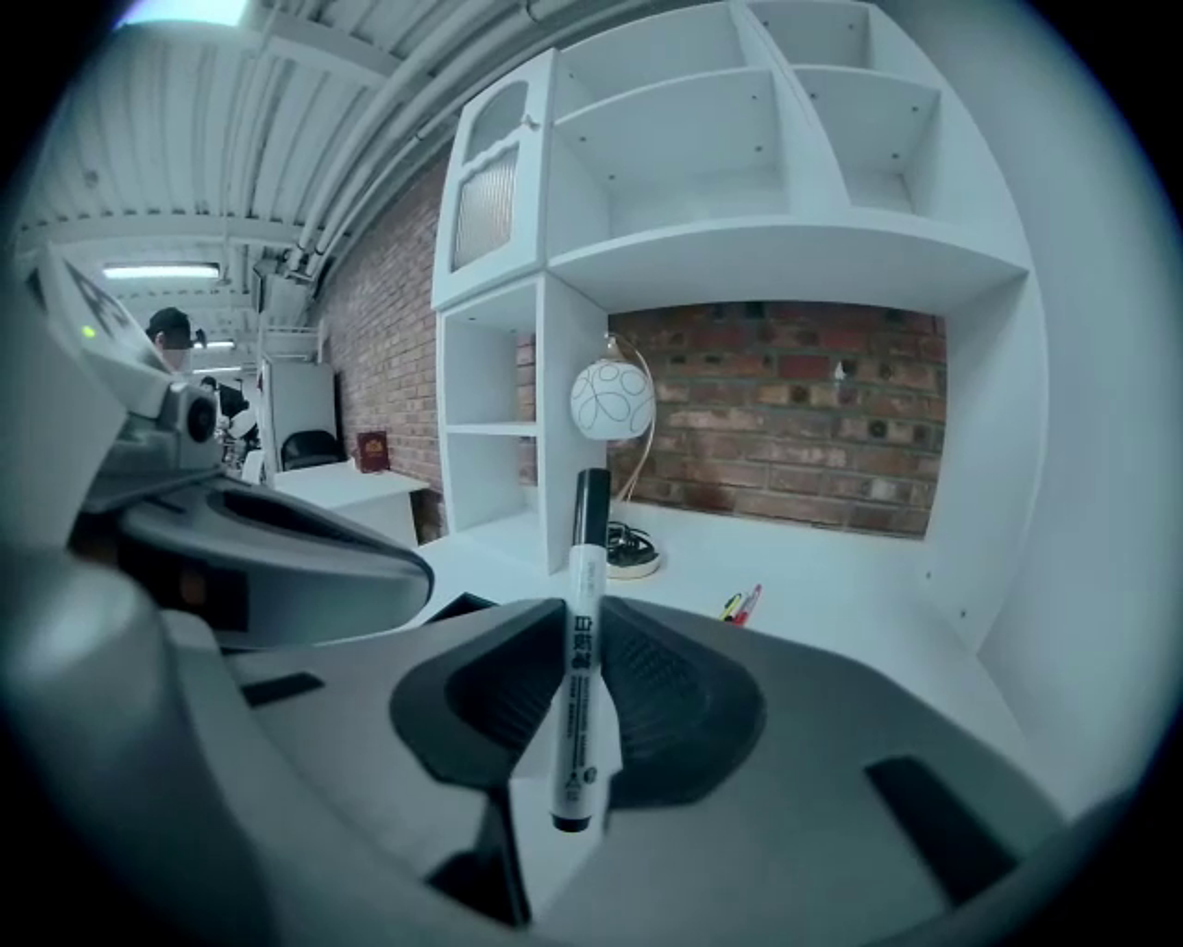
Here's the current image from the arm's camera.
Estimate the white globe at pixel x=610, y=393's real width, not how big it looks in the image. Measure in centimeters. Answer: about 11.9 cm
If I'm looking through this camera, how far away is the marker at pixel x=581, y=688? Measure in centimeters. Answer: about 9.7 cm
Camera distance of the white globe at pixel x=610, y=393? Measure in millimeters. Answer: about 379 mm
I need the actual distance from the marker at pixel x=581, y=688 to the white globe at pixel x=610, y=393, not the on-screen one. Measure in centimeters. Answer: about 34.1 cm
